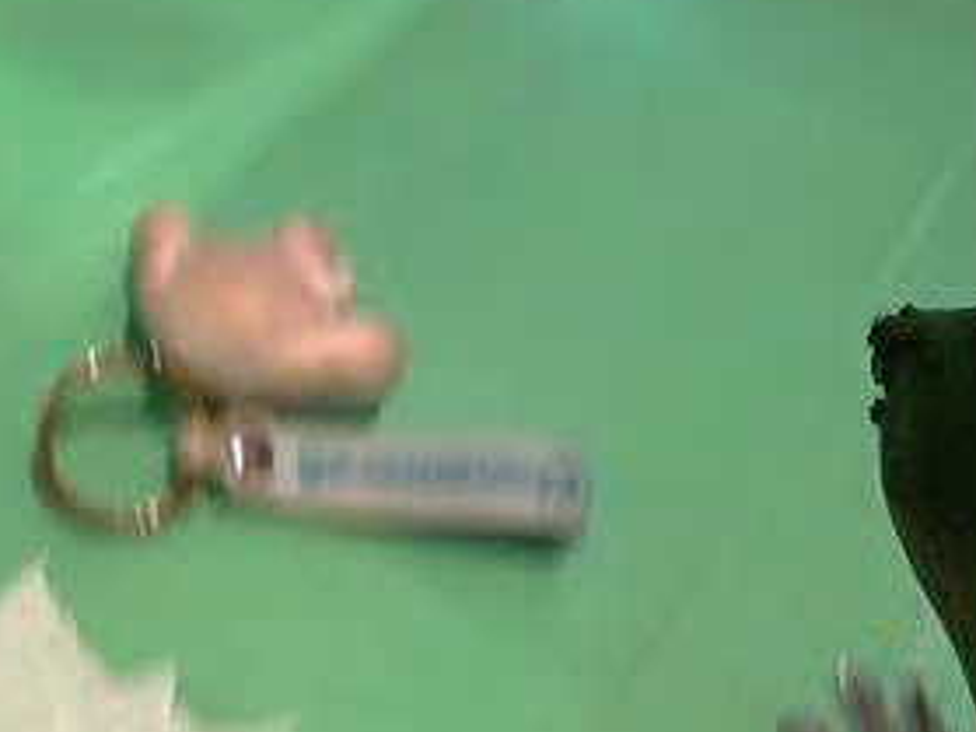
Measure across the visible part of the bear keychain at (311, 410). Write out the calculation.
Real size ~ 5.2 cm
Opposite edges: (310, 516), (315, 225)
Apparent size = sqrt((315 - 310)**2 + (516 - 225)**2) = 291 px
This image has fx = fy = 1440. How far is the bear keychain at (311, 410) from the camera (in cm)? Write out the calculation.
Distance from the camera = focal length * real size / apparent size = 1440 * 5.2 / 291 = 25.7 cm
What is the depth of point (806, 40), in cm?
40.3
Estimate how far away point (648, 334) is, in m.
0.301
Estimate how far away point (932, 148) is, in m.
0.378
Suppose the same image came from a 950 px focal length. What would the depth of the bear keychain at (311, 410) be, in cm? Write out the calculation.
Distance from the camera = focal length * real size / apparent size = 950 * 5.2 / 291 = 17.0 cm
